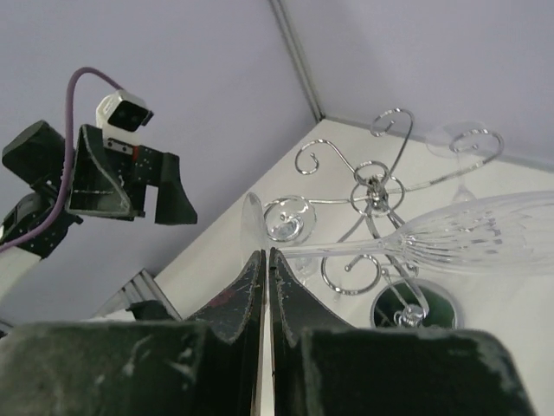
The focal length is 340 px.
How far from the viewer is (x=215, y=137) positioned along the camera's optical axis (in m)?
0.942

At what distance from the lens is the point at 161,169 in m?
0.462

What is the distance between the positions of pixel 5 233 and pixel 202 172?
0.561m

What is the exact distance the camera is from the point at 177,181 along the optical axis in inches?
17.81

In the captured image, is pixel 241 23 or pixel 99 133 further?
pixel 241 23

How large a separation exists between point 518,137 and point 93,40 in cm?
89.9

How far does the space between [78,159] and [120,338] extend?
15.53 inches

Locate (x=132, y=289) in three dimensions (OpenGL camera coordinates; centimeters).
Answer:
(-39.0, -21.0, -90.8)

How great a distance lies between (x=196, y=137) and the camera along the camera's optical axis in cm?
90.5

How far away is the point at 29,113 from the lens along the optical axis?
2.177 ft

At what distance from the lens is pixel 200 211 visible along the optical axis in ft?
3.263

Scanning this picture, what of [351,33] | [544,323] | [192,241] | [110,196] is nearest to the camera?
[110,196]

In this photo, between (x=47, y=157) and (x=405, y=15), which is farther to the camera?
(x=405, y=15)

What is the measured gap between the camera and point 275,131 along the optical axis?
1.063 m

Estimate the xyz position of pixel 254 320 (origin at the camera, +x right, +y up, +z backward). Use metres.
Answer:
(-0.005, -0.025, -0.077)

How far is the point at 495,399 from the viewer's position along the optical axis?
0.030 m

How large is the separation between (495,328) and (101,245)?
2.788 feet

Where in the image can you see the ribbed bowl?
(485, 243)
